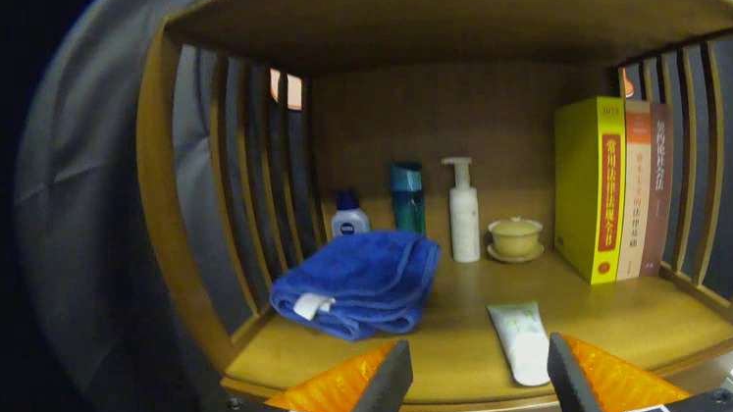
The photo places the teal bottle at (407, 196) at a depth of 49.7 centimetres.
distance from the white-green tube at (520, 337) to the folded blue towel at (358, 281) is roughly 18.2 centimetres
Along the camera's viewing axis, the white-green tube at (520, 337) is 24.1 centimetres out.
The vector from the countertop at (625, 325) to the small blue-capped bottle at (348, 216) has a length of 43.6 centimetres.
In the depth comparison of the white pump bottle at (463, 211) and the countertop at (625, 325), the closer one is the countertop.
